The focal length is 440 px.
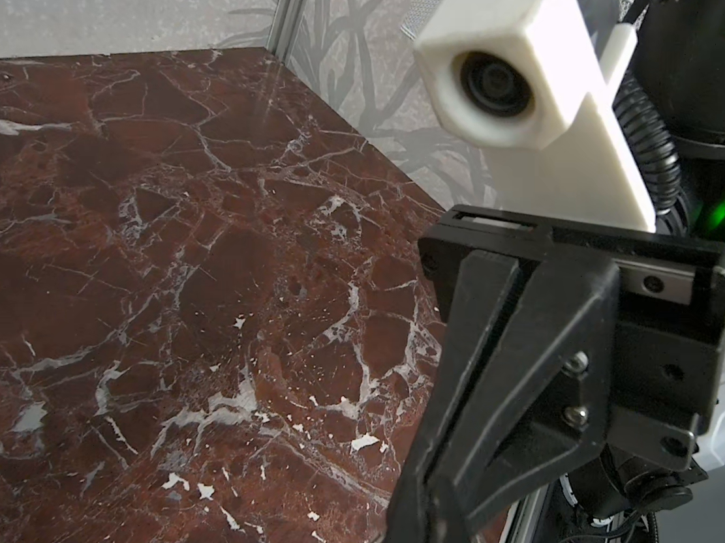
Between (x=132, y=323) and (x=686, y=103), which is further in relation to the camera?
(x=132, y=323)

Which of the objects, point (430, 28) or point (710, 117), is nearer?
point (430, 28)

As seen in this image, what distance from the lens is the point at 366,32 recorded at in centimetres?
75.0

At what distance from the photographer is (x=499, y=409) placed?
10.8 centimetres

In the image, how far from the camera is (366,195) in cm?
65.6

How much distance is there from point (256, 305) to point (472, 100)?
1.256ft

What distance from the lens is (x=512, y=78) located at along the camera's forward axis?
99mm

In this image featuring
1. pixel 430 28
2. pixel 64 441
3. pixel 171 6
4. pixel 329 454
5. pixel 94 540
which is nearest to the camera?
pixel 430 28

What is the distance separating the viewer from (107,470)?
0.335m

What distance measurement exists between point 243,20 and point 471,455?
0.827m

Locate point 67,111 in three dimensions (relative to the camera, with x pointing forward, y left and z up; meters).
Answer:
(0.528, 0.315, 0.165)

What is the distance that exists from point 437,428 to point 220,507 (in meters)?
0.288

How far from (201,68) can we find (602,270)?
0.706m

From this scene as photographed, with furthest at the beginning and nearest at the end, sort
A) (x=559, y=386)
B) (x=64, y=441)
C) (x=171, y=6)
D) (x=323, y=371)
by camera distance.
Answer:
(x=171, y=6)
(x=323, y=371)
(x=64, y=441)
(x=559, y=386)

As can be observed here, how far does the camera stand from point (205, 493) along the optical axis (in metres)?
0.347

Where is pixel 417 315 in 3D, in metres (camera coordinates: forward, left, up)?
(0.542, -0.072, -0.051)

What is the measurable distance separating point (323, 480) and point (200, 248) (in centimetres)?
24.8

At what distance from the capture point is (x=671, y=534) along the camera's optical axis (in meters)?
0.477

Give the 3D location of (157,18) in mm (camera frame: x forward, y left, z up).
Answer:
(663, 284, 339)

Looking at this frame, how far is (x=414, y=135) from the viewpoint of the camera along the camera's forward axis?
77.3cm

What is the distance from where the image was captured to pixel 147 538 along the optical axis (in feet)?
1.051

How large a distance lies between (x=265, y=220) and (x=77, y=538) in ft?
1.060

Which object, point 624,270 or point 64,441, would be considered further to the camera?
point 64,441
